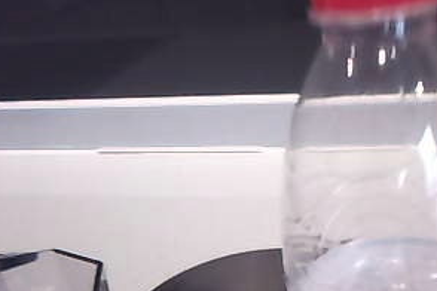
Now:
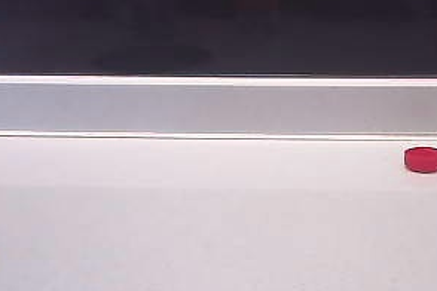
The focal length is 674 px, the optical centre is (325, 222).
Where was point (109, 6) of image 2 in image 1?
hidden
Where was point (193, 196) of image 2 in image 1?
out of view
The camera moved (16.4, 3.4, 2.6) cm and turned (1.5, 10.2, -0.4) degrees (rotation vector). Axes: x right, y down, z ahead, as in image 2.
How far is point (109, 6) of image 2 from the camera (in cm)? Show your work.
Match in image 1: hidden, so can't triangulate
Depth ≈ 64.5 cm
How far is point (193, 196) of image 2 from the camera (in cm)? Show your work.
Match in image 1: out of view, so can't triangulate
Depth ≈ 52.2 cm
